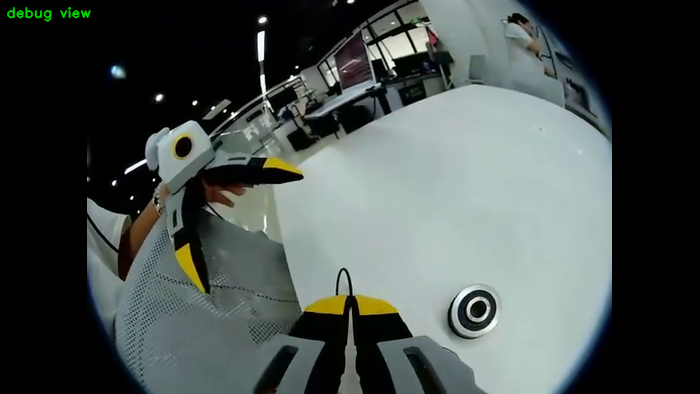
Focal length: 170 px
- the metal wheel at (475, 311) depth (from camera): 0.082 metres
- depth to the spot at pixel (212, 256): 0.152 metres
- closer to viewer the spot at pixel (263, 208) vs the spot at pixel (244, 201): The spot at pixel (263, 208)
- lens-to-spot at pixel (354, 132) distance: 0.507 metres
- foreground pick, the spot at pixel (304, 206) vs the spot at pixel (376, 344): The spot at pixel (376, 344)
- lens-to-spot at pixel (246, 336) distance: 0.116 metres
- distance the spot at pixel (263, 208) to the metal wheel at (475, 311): 2.524 metres
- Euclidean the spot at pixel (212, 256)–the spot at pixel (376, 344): 0.203 metres
